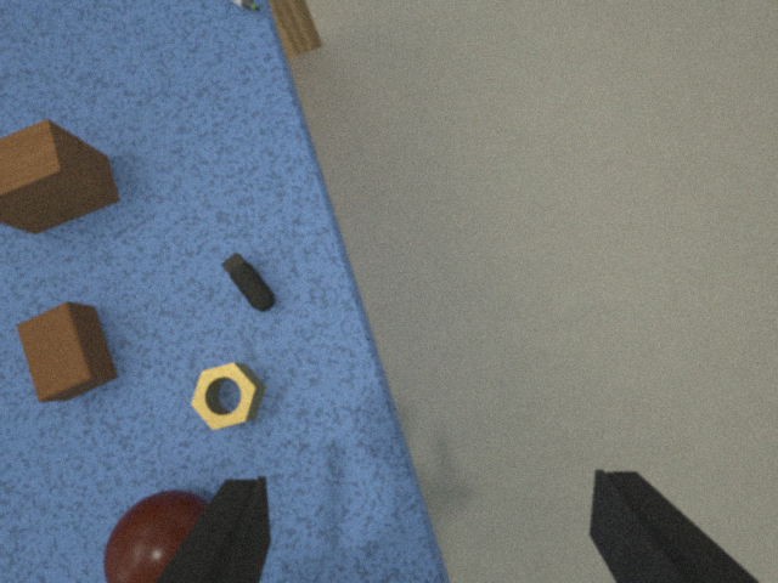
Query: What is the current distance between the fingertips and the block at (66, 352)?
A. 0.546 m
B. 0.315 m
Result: B
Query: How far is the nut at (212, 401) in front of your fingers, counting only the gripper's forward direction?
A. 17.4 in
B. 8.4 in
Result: B
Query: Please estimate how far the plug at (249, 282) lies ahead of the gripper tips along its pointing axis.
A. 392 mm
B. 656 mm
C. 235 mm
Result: C
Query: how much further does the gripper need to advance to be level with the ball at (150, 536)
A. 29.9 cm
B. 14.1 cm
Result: B
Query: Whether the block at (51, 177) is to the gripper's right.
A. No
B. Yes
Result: A
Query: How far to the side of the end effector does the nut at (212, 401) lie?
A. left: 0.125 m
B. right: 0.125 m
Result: A
